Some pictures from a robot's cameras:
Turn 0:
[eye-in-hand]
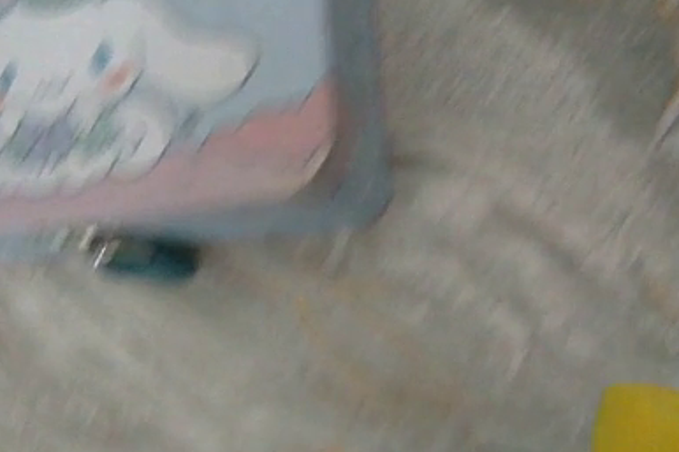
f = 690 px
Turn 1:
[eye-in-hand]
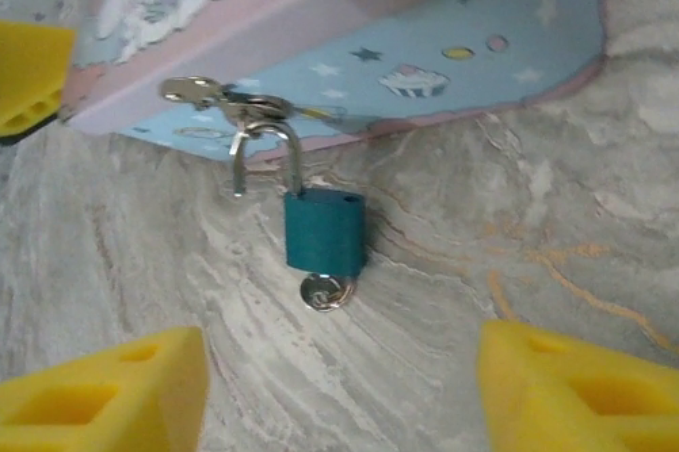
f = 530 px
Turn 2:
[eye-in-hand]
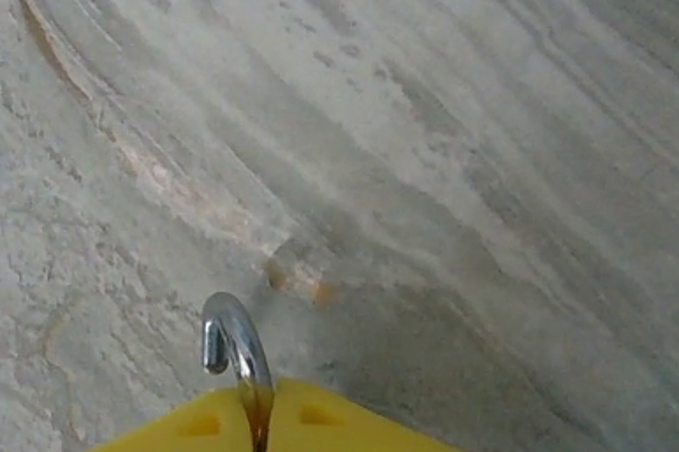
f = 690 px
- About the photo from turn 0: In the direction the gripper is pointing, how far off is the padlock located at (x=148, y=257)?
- 12.4 centimeters
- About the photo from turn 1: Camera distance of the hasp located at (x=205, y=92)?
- 14.2 centimeters
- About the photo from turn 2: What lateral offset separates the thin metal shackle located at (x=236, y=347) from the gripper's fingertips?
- 0.3 centimeters left
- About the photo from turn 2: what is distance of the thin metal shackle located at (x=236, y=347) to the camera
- 10.0 centimeters
